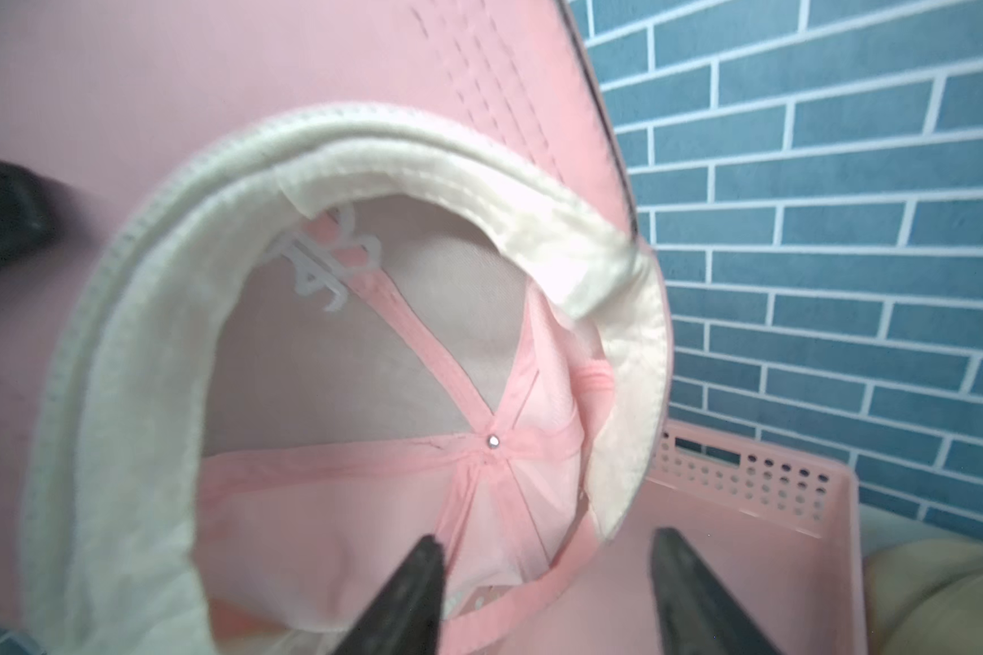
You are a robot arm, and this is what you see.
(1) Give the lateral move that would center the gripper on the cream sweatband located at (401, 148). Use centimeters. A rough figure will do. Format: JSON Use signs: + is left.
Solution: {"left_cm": 3}
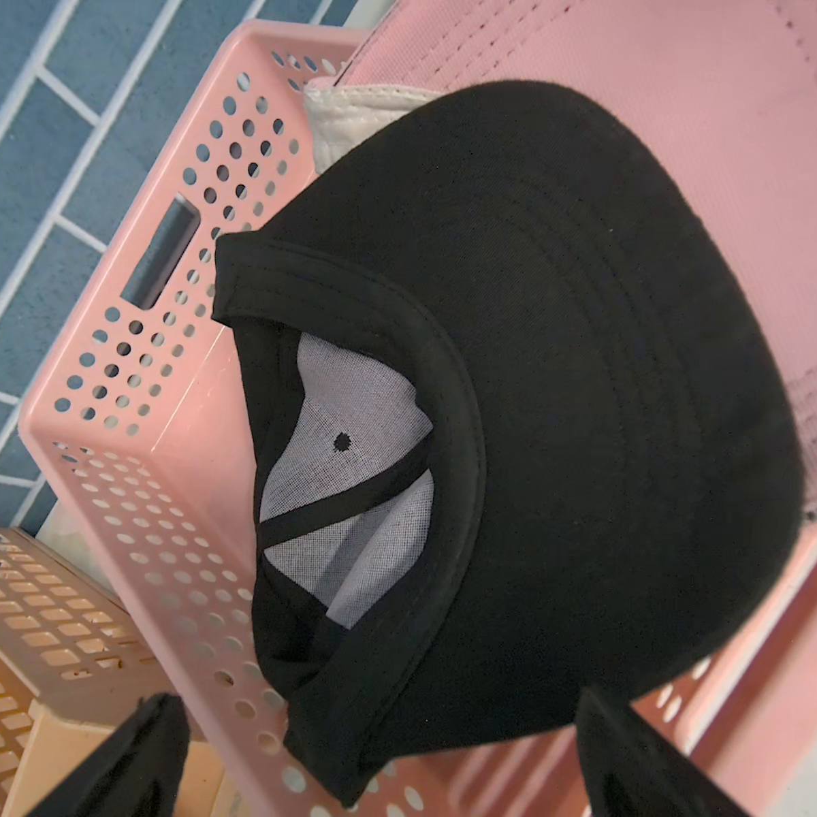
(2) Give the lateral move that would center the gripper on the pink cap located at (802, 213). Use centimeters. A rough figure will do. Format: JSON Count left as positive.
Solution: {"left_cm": -9}
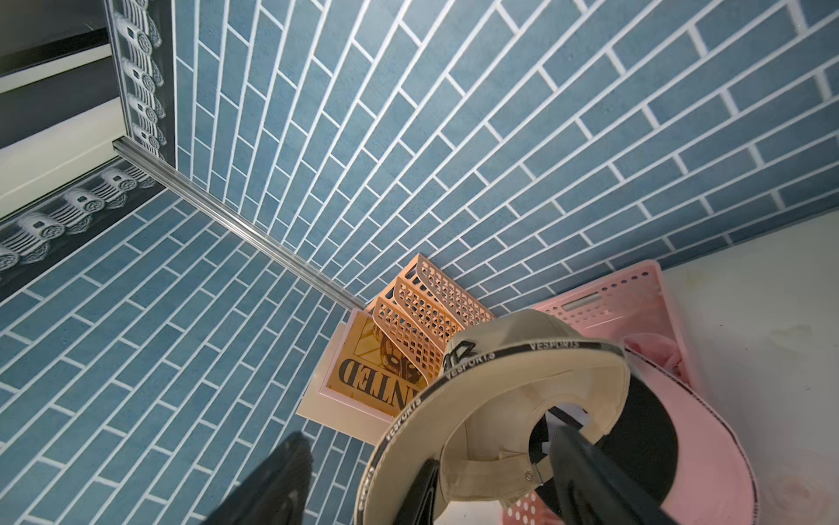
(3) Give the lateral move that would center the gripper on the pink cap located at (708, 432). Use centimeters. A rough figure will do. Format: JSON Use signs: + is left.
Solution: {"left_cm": -25}
